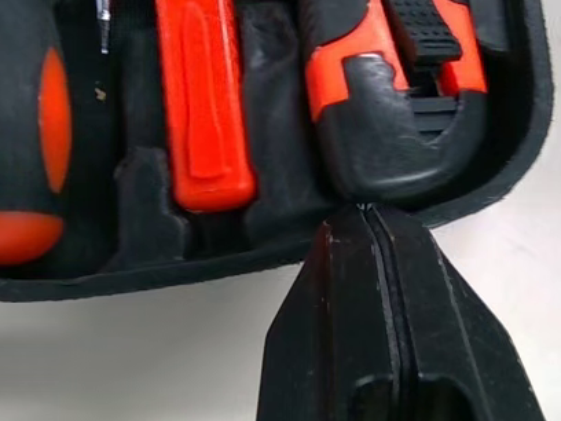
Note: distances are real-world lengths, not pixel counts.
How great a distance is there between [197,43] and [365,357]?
83 mm

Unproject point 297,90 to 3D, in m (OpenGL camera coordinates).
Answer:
(0.004, 0.026, -0.117)

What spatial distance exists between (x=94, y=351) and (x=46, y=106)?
0.176ft

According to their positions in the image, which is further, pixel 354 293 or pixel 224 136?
pixel 224 136

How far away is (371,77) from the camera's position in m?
0.104

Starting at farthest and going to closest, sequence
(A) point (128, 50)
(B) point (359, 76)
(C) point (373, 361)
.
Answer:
(A) point (128, 50)
(B) point (359, 76)
(C) point (373, 361)

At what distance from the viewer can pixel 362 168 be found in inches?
4.01

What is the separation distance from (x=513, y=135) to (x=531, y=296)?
40mm

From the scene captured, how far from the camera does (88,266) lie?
4.61 inches

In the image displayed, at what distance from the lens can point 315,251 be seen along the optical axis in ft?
0.283

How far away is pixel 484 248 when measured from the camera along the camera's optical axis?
0.408 ft

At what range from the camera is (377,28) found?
107 mm

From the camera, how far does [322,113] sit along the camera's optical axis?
10.6 centimetres

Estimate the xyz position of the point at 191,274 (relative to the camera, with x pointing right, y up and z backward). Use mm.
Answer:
(-17, -12, -105)

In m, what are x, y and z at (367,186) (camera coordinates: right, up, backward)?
(0.016, 0.004, -0.101)

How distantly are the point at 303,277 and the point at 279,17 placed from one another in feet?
0.233

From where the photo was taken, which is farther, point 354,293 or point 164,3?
point 164,3

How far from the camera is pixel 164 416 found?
0.118m

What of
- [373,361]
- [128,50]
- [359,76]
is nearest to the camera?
[373,361]

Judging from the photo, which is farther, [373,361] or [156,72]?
[156,72]

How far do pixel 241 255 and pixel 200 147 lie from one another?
0.024 meters

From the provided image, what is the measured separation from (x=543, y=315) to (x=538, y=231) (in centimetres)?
1.9

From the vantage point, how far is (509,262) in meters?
0.123
